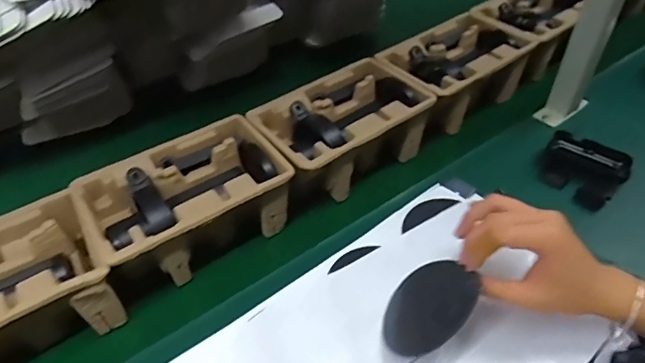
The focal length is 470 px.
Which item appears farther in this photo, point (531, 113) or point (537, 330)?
point (531, 113)

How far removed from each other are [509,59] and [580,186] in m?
0.218

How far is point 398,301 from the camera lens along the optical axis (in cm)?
41.6

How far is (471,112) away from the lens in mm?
725

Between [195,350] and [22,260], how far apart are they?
0.244 meters

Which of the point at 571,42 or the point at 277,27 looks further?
the point at 277,27

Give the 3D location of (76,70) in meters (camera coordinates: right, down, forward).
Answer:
(-0.389, -0.175, 0.741)

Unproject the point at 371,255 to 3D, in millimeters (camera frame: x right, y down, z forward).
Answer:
(48, 73, 465)

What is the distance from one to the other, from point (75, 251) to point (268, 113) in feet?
0.935

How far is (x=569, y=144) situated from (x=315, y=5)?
1.643 feet

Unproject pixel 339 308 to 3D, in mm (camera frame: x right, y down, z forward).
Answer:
(16, 115, 424)

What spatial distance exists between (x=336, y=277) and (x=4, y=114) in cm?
64.4

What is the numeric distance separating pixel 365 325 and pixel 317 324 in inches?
1.65

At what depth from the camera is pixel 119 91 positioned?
765 millimetres

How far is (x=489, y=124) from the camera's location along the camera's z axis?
2.450 ft

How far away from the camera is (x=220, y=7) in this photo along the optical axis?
2.660 feet

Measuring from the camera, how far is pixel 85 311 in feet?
1.590

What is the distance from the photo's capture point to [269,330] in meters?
0.409

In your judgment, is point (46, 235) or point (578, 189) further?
point (578, 189)

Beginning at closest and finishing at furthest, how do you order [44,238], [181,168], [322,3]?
1. [44,238]
2. [181,168]
3. [322,3]

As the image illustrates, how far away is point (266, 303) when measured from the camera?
1.408 feet

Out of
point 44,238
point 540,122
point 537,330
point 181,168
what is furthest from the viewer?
point 540,122

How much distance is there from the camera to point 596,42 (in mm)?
742
